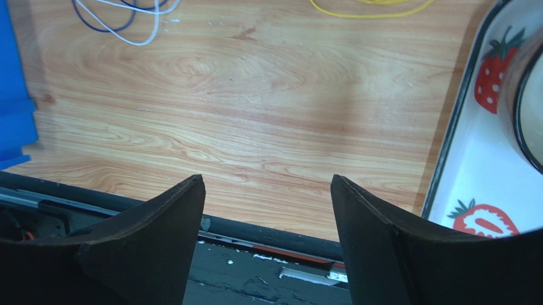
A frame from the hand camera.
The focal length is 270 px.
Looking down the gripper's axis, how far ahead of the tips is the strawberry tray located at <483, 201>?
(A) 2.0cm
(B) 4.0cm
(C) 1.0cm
B
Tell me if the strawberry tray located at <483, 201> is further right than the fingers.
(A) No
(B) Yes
B
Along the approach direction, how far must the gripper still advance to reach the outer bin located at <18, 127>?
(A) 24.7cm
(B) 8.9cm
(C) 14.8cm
C
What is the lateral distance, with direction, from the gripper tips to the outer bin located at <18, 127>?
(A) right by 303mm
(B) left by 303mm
B
